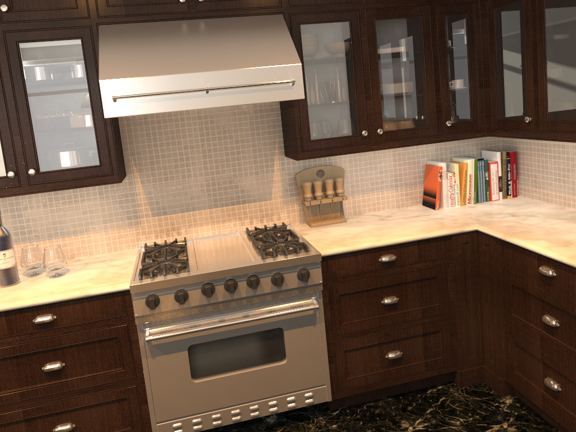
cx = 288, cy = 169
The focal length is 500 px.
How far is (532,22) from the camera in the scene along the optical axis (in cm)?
253

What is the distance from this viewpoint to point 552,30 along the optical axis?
2415mm

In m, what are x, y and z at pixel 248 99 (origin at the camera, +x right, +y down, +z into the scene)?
(-0.19, -0.33, 2.35)

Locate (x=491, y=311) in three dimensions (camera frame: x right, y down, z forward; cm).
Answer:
(109, 77, 267)

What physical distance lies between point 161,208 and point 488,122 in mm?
2011

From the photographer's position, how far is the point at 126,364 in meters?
2.35

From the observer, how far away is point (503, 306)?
2.56 m

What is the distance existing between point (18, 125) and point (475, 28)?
2.53 m

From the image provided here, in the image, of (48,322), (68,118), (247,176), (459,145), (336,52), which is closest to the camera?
(48,322)

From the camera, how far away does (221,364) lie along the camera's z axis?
2.45 metres

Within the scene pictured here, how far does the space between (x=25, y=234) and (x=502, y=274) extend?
256 cm

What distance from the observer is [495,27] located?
282cm

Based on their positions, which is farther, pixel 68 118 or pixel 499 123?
pixel 499 123

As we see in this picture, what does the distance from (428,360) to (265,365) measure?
35.9 inches

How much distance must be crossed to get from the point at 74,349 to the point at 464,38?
2646mm

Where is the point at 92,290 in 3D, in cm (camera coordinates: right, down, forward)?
(-89, 55, 226)

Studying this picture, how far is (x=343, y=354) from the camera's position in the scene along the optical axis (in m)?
2.60

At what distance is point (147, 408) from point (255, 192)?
4.20 ft

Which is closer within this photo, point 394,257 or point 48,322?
point 48,322

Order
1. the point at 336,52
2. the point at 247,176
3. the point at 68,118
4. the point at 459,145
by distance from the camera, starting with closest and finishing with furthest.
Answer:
the point at 68,118 → the point at 336,52 → the point at 247,176 → the point at 459,145

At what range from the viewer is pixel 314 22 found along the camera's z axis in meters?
2.68

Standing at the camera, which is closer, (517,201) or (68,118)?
(68,118)

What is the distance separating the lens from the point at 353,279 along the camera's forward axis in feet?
8.42
